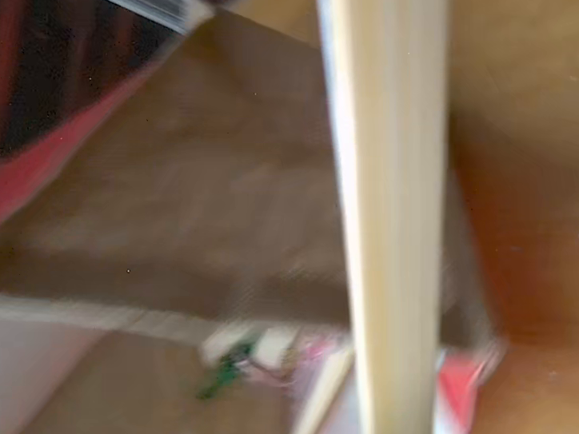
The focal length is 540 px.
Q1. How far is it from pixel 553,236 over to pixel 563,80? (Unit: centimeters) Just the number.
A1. 8.4

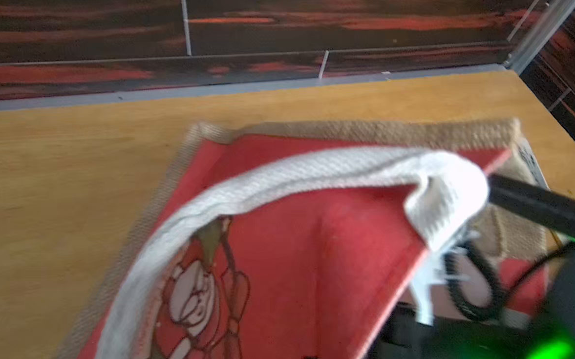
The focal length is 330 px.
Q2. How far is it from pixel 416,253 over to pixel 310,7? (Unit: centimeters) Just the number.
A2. 47.0

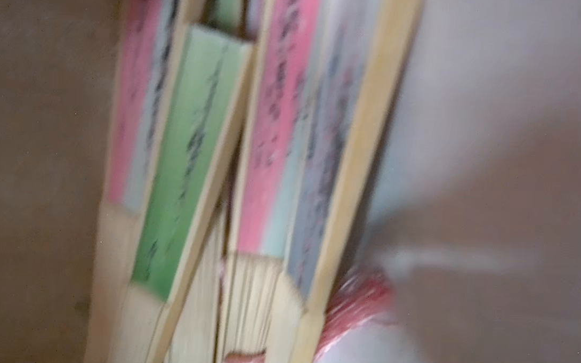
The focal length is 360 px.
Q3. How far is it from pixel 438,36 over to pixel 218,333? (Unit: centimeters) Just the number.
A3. 12.9

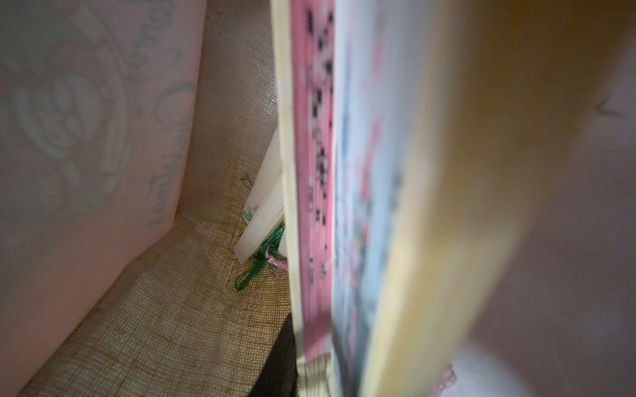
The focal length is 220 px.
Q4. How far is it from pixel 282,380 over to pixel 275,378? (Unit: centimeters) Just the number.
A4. 0.2

